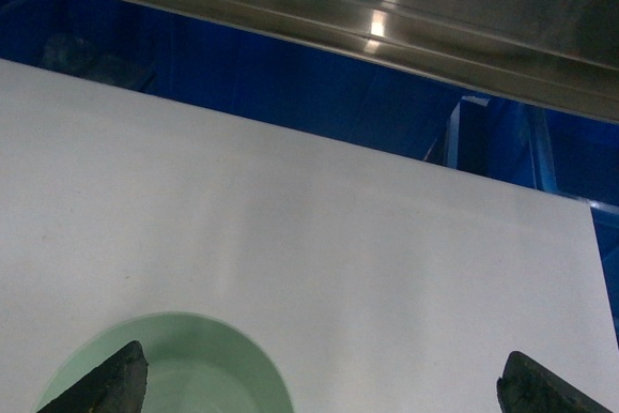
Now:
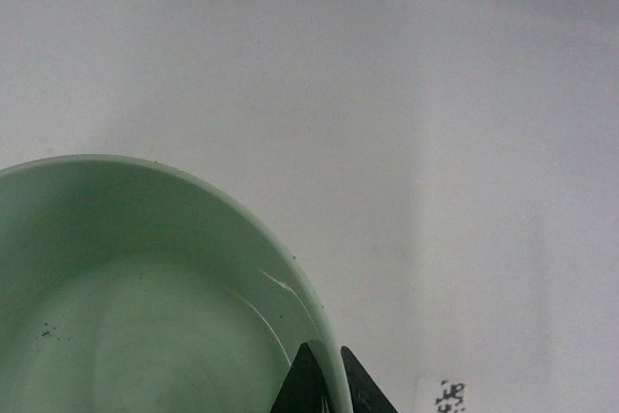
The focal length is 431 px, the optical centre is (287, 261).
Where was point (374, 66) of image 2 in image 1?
[333, 235]
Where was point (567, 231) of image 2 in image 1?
[446, 347]
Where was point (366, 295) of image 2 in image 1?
[319, 382]
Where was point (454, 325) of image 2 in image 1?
[372, 403]
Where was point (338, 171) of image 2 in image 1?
[307, 302]
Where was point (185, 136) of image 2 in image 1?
[214, 275]
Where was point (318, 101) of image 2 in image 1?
[297, 256]
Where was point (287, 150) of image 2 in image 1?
[276, 287]
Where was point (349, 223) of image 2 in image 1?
[311, 335]
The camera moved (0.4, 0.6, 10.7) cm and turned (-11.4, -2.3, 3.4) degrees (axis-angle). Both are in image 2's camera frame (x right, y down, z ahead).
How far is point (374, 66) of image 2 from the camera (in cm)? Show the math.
Same point in image 1: (333, 235)
Lens distortion: small
Without the rotation = (333, 235) rotated by (11.4, 2.3, -3.4) degrees = (348, 143)
Parallax in y = 143 - 66 = 77 px
Pixels from centre = 143 - 261 = -118 px
Depth = (focal length * move down - pixels from centre * move ahead) / parallax = (431 * 0.6 - (-118) * 10.7) / 77 = (258.6 - (-1262.6)) / 77 = 1521.2 / 77 = 19.8 cm
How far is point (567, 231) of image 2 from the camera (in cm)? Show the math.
Same point in image 1: (446, 347)
Lens distortion: small
Without the rotation = (446, 347) rotated by (11.4, 2.3, -3.4) degrees = (465, 251)
Parallax in x = 465 - 567 = -102 px
Pixels from centre = 465 - 287 = 178 px
Depth = (focal length * move right - pixels from centre * move ahead) / parallax = (431 * 0.4 - 178 * 10.7) / (-102) = (172.4 - 1904.6) / (-102) = -1732.2 / (-102) = 17.0 cm
